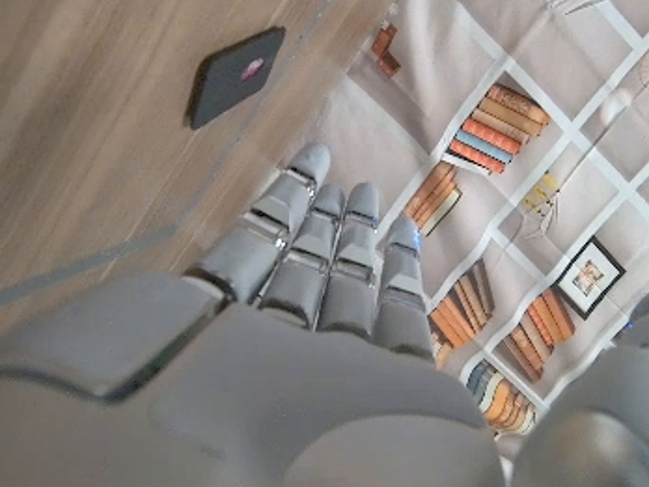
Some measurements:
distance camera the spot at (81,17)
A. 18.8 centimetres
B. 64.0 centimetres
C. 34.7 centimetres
A

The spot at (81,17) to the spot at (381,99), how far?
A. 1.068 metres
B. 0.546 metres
B

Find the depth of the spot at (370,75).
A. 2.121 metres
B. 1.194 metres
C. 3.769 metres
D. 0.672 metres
D

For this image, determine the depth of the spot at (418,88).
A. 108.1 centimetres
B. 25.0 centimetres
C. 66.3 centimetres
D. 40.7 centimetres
C

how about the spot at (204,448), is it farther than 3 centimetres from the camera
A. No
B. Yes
B

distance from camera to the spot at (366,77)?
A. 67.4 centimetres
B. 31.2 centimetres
A

